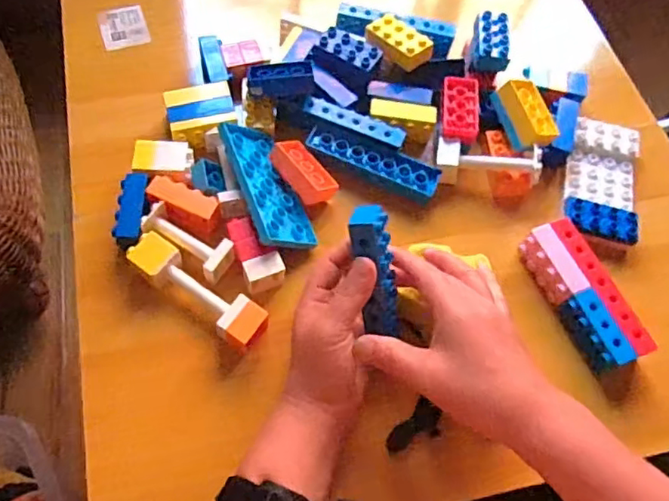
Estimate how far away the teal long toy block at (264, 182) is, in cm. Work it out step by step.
Opposite edges: (244, 126), (292, 249)
Actual span ≈ 12.0 cm
Span in pixels = sqrt((292 - 244)^2 + (249 - 126)^2) = 132 px
Focal length ≈ 590 px
Depth = focal length * actual span / span in pixels = 590 * 12.0 / 132 = 53.6 cm
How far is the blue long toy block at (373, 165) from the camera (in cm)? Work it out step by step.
Opposite edges: (307, 134), (437, 189)
Actual span ≈ 13.4 cm
Span in pixels = sqrt((437 - 307)^2 + (189 - 134)^2) = 141 px
Depth = focal length * actual span / span in pixels = 590 * 13.4 / 141 = 56.1 cm
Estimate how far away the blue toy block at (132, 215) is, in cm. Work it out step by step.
Opposite edges: (139, 172), (124, 249)
Actual span ≈ 7.0 cm
Span in pixels = sqrt((139 - 124)^2 + (249 - 172)^2) = 78 px
Depth = focal length * actual span / span in pixels = 590 * 7.0 / 78 = 52.9 cm
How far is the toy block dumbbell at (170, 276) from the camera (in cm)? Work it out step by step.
Opposite edges: (132, 246), (259, 336)
Actual span ≈ 12.9 cm
Span in pixels = sqrt((259 - 132)^2 + (336 - 246)^2) = 156 px
Depth = focal length * actual span / span in pixels = 590 * 12.9 / 156 = 48.8 cm
